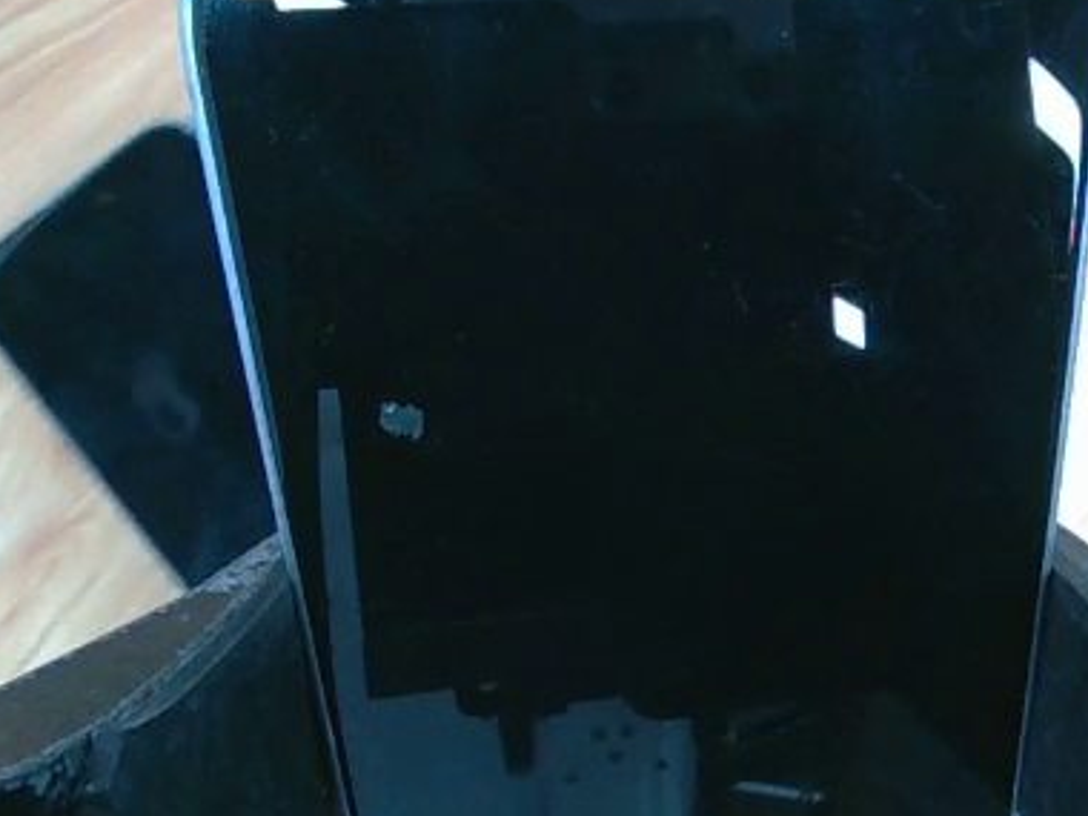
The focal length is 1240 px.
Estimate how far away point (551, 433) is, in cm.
10.5
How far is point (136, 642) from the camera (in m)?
0.098
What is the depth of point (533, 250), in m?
0.098
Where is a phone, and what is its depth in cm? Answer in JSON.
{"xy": [651, 104], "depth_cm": 9.4}
